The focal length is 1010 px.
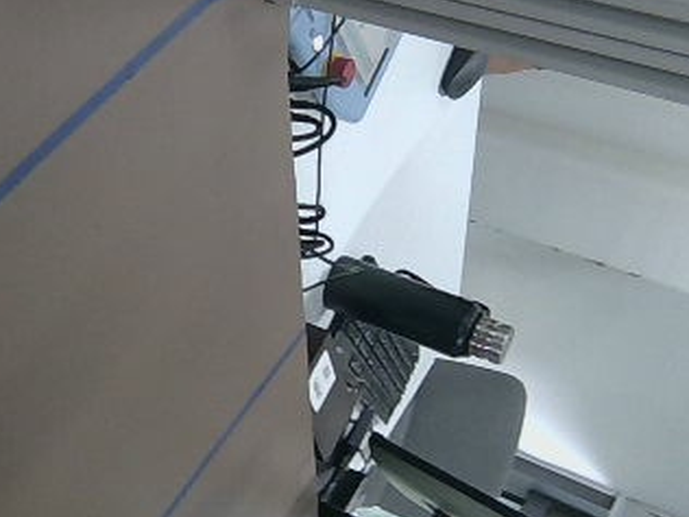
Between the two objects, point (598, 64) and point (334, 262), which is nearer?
point (598, 64)

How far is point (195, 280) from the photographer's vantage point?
702 mm

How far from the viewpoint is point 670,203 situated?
259.9 centimetres

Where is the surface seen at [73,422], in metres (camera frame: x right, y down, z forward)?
(-0.169, 0.102, 0.618)

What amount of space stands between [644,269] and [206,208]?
77.23 inches

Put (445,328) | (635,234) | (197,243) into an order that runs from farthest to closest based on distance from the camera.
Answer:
(635,234) → (445,328) → (197,243)

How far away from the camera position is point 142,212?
1.999 ft

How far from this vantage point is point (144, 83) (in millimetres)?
566

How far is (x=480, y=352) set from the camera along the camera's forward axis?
119.7 cm

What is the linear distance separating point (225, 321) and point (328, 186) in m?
0.394

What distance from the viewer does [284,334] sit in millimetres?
891

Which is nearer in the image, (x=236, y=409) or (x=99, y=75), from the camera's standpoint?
(x=99, y=75)

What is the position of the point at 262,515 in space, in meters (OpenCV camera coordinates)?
(-0.082, 0.257, 1.005)

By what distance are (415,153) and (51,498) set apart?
854 millimetres

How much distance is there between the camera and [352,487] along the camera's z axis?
1.550 m

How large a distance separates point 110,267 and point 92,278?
17mm

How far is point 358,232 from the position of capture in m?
1.281

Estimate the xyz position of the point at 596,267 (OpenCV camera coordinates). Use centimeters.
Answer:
(60.0, 2.1, 250.2)

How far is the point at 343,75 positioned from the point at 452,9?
1.191ft

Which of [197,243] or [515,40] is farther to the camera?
[197,243]

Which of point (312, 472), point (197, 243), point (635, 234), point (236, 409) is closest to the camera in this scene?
point (197, 243)

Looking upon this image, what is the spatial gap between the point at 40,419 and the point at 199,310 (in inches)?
6.67

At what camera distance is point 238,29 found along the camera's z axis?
25.14 inches
